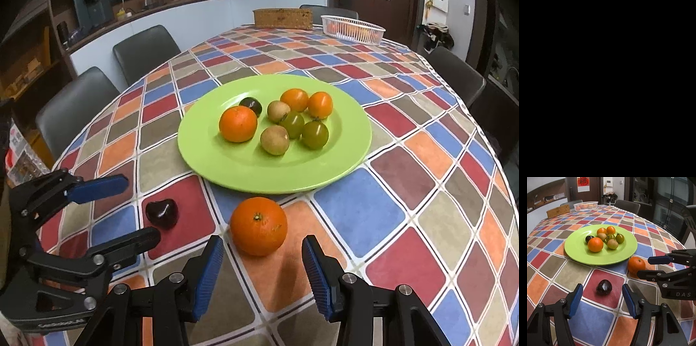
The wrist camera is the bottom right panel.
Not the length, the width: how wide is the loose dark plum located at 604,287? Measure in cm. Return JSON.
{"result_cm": 2.5}

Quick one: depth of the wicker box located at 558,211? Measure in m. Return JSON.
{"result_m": 0.603}

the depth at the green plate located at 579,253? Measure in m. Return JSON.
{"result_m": 0.199}

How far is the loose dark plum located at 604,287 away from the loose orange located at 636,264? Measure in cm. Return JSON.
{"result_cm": 7.7}

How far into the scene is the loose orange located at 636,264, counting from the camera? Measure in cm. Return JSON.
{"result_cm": 15.0}

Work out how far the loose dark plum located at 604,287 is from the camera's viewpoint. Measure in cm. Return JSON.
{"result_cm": 12.9}

